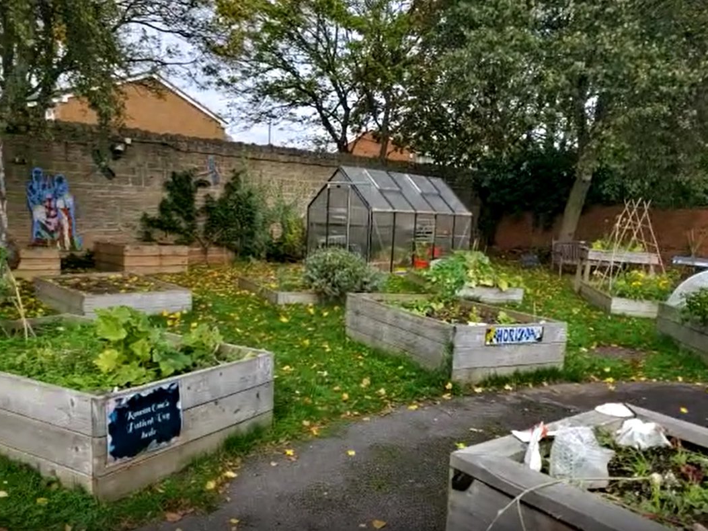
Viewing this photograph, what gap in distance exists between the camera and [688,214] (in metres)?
14.4

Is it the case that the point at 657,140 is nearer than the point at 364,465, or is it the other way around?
the point at 364,465

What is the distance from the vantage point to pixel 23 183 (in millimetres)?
9913

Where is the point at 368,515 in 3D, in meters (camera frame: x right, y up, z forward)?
(0.07, -1.23, 2.89)

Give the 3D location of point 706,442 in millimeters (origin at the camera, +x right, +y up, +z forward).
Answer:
(1685, -846, 2764)

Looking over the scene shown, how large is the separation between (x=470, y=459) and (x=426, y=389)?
88.4 inches

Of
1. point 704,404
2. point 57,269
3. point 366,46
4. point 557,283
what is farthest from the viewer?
point 366,46

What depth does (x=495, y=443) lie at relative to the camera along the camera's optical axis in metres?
2.69

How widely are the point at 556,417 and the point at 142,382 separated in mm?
2936

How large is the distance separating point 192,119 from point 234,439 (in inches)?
949

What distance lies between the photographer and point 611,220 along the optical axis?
15548 mm

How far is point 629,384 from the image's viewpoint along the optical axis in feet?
17.5

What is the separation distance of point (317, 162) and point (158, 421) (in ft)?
38.0

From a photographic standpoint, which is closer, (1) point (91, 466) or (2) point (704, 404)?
(1) point (91, 466)

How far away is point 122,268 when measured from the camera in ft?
31.7

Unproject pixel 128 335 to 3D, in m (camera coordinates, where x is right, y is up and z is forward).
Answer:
(-1.24, -0.39, 3.29)

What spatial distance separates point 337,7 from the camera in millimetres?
15465

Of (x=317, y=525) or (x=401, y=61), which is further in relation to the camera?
(x=401, y=61)

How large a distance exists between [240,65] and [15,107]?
949cm

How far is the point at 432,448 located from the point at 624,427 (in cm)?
127

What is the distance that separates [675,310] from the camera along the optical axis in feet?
21.5

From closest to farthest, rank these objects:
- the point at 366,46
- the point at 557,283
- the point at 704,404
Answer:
the point at 704,404 → the point at 557,283 → the point at 366,46

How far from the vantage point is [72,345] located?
3.70 m
